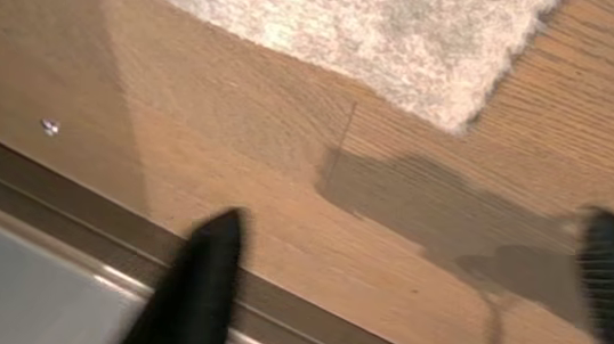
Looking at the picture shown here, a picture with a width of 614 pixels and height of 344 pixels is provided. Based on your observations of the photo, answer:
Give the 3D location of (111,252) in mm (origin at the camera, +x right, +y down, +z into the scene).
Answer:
(-185, 79, 709)

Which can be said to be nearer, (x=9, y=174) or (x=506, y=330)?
(x=506, y=330)

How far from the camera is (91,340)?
68.1cm

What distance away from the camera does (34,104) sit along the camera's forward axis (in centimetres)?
59.8

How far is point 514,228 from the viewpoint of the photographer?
40.4 cm

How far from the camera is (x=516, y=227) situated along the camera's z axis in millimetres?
399

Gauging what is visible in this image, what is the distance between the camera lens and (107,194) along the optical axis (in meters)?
0.721

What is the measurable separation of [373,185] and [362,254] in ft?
0.407

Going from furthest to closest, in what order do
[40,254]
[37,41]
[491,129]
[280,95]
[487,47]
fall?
1. [40,254]
2. [37,41]
3. [280,95]
4. [491,129]
5. [487,47]

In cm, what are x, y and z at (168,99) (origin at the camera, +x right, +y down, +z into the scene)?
(-8.6, -4.3, 47.8)

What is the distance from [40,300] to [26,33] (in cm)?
29.9

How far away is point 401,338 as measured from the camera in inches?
27.34

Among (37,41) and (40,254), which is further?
(40,254)

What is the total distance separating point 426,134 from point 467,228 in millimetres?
93

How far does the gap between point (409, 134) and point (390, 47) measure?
78 millimetres

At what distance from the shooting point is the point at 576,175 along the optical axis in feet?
1.085

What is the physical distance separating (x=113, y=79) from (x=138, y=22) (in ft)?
0.301

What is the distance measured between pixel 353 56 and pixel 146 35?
0.464 ft

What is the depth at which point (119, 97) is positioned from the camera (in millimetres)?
512

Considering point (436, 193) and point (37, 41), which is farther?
point (37, 41)

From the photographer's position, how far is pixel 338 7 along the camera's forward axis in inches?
11.73

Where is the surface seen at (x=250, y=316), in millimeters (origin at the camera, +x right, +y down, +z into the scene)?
(-53, 140, 696)

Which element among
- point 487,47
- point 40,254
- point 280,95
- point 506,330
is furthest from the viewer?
point 40,254
